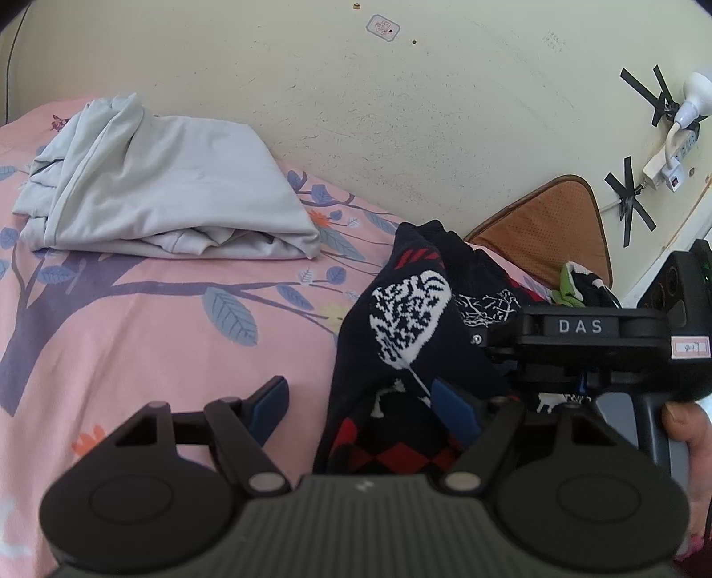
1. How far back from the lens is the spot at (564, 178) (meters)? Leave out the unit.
0.408
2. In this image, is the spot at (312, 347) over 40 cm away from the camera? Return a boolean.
False
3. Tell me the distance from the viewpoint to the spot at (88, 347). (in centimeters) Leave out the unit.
11.4
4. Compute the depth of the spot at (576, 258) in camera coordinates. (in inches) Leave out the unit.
19.5
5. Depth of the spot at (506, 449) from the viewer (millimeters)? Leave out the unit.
69
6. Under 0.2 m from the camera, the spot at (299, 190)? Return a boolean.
False
